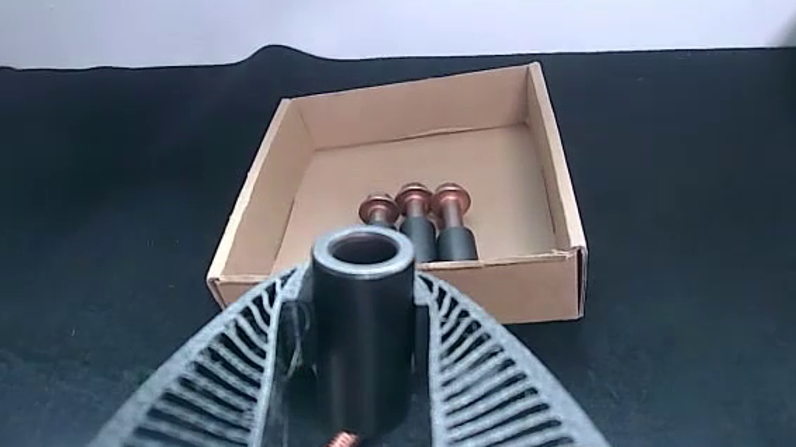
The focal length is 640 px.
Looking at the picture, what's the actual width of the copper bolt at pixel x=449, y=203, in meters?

0.018 meters

